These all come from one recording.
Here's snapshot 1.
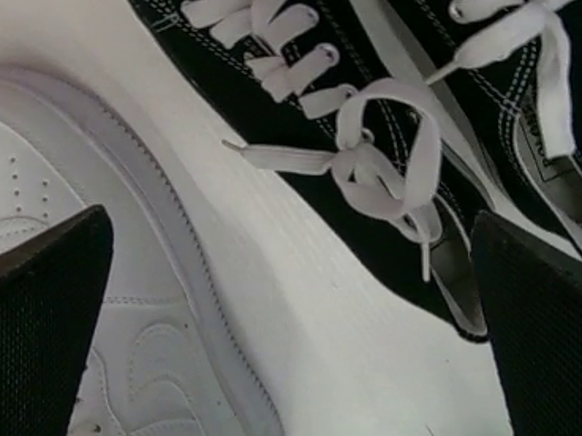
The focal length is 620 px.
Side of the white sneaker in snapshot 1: left.
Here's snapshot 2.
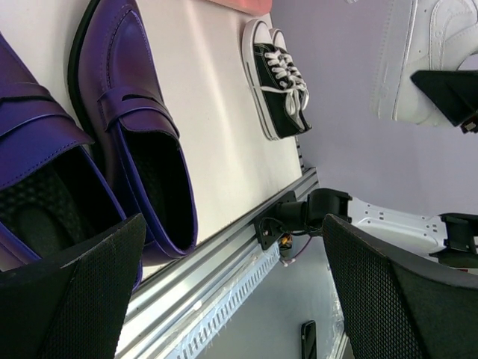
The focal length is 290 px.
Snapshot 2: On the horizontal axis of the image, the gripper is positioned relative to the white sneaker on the left.
